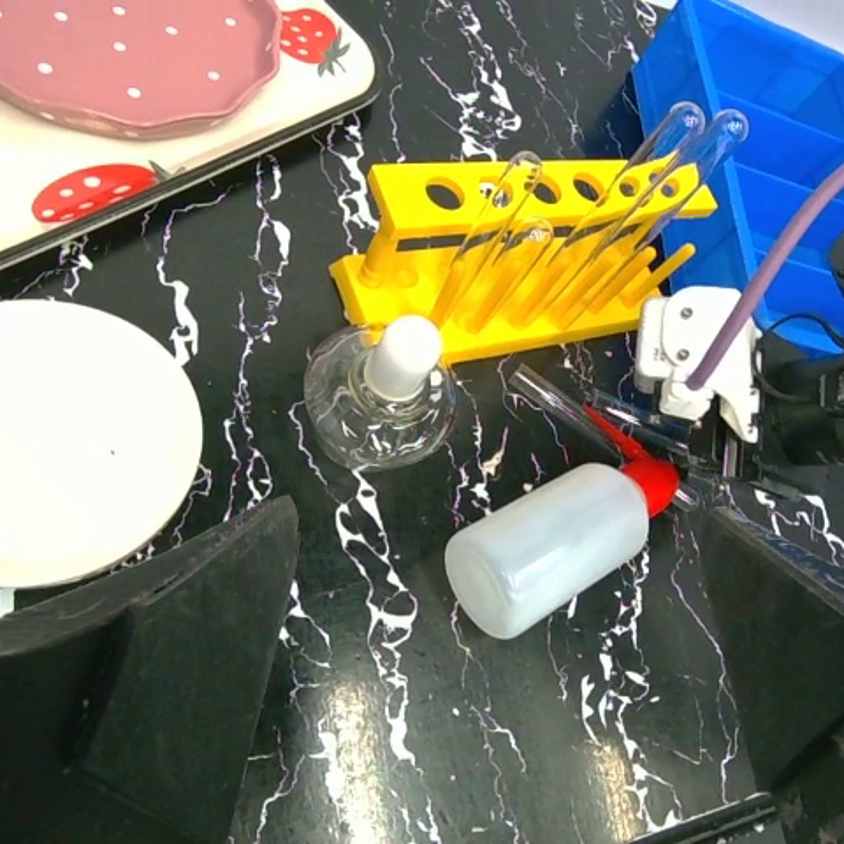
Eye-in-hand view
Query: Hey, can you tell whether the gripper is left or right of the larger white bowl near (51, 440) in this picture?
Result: Right
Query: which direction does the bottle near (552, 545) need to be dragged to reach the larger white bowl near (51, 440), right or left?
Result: Left
